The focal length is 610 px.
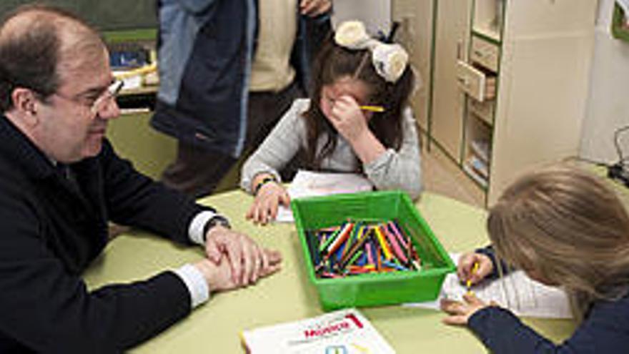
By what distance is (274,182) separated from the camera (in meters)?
1.59

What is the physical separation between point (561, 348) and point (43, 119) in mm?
952

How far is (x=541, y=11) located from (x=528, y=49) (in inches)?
6.6

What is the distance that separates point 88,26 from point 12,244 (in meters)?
0.42

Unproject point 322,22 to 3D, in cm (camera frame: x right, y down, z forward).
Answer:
(3, -55, 217)

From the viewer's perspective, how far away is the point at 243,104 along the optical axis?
2.07 m

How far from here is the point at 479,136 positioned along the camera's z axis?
11.0 ft

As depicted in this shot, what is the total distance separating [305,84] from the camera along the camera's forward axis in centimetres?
226

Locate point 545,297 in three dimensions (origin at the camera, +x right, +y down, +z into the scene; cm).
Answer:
(44, 23, 117)

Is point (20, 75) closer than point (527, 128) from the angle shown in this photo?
Yes

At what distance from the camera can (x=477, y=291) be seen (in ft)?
3.89

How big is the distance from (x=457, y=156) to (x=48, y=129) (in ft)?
8.88

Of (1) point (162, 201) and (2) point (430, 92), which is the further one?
(2) point (430, 92)

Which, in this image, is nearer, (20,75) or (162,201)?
(20,75)

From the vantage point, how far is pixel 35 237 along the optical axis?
3.37 ft

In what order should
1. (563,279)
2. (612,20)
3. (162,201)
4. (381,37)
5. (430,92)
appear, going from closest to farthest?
(563,279)
(162,201)
(381,37)
(612,20)
(430,92)

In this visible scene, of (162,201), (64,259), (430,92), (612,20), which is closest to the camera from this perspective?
(64,259)

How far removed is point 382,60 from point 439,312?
0.68 metres

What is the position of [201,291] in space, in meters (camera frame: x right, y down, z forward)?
(-0.21, 0.21, 1.14)

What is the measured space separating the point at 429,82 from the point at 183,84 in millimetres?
2070

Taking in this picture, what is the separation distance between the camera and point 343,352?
3.28ft

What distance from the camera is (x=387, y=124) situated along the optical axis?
168 cm

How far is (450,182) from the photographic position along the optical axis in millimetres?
3475
